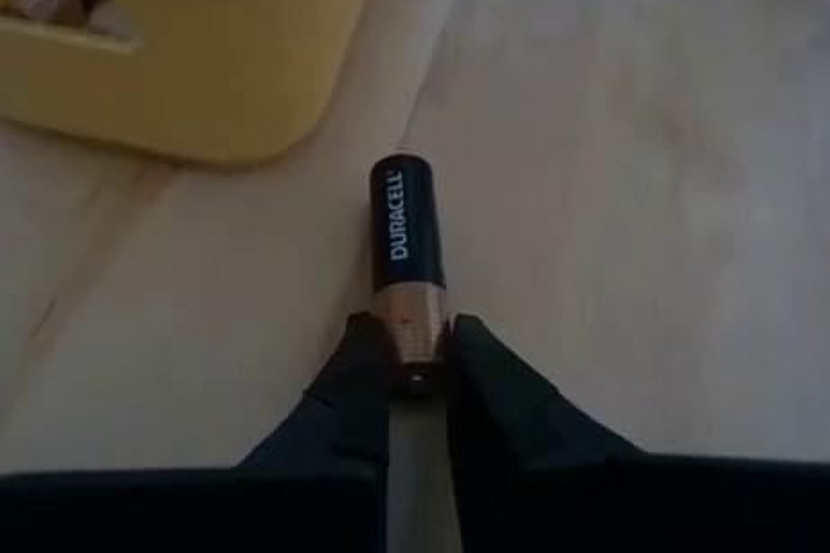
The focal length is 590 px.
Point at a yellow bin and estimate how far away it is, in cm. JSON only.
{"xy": [207, 90], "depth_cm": 10.9}
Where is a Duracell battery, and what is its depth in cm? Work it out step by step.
Location: (411, 312)
Endpoints: (374, 278), (444, 272)
Size in the image = sqrt((444 - 374)^2 + (278 - 272)^2) = 70 px
Actual size: about 1.3 cm
Depth = focal length * actual size / size in the image = 590 * 1.3 / 70 = 11.0 cm
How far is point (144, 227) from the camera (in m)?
0.121
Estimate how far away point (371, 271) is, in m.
0.112
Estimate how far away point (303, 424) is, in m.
0.067
